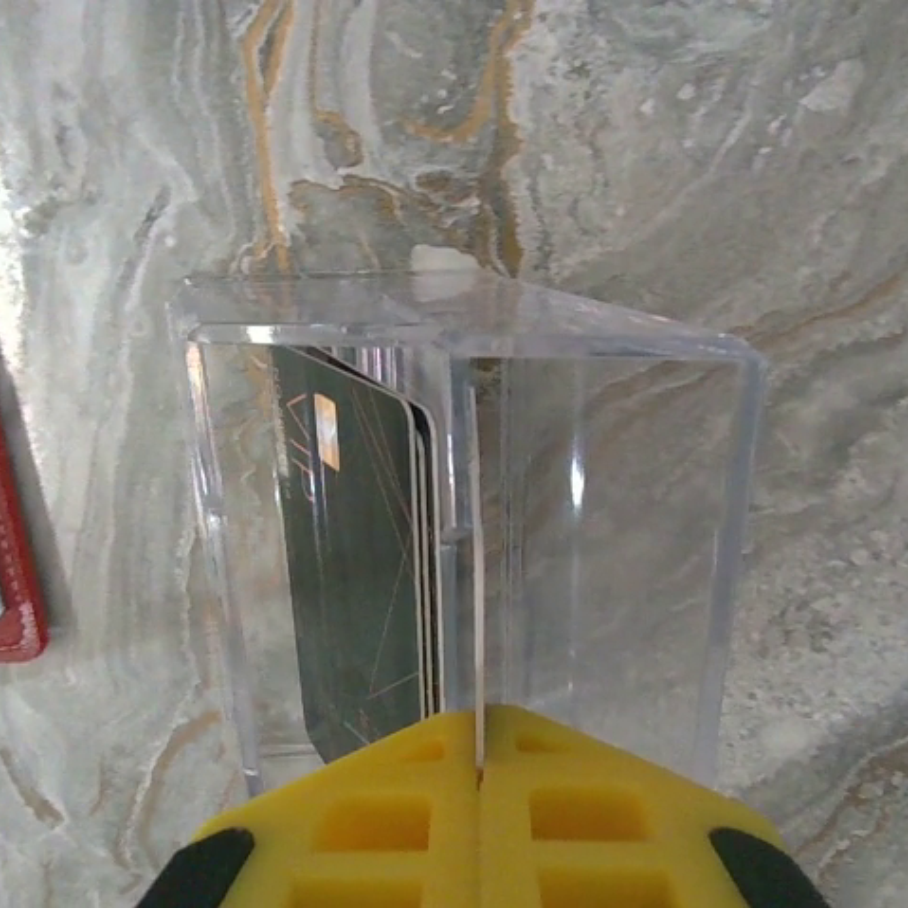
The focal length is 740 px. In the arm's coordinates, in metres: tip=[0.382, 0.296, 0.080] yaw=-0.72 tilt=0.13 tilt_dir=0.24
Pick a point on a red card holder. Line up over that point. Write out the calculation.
Red card holder: pixel (16, 635)
Going straight down, the gripper lands at: (445, 529)
Offset right in the image ~ -0.089 m
Offset up in the image ~ -0.018 m
Image right, in the arm's axes = (cos(yaw), sin(yaw)) = (cos(-0.72), sin(-0.72)) = (0.752, -0.659)
Image up, in the arm's axes = (-sin(yaw), cos(yaw)) = (0.659, 0.752)
Move = offset right * image right + offset up * image up = -0.089 * (0.752, -0.659) + (-0.018) * (0.659, 0.752) = (-0.079, 0.045) m
Goal = tip + move = (0.382, 0.296) + (-0.079, 0.045) = (0.303, 0.341) m
Length of the move = sqrt((-0.079)**2 + 0.045**2) = 0.091 m
Lined up before the move (within 0.02 m)? 0.091 >= 0.02, so no
